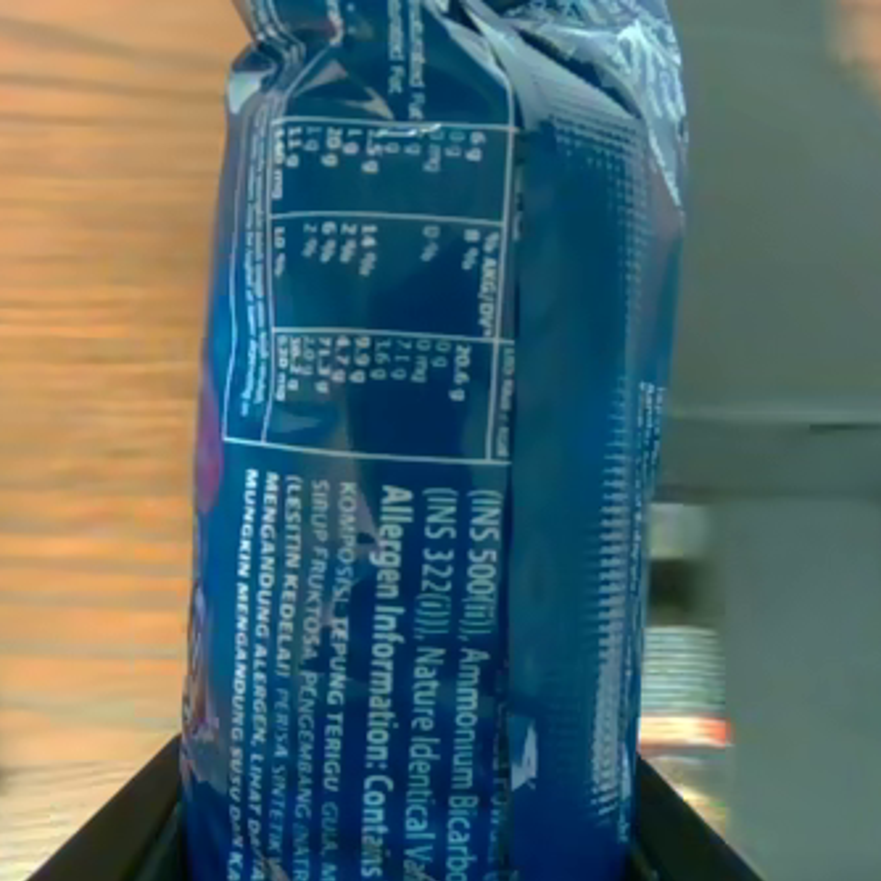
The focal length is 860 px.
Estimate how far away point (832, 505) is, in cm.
27.8
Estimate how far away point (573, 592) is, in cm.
6.3
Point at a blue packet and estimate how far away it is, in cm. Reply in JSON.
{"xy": [441, 452], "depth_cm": 6.0}
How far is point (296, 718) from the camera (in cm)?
6.1
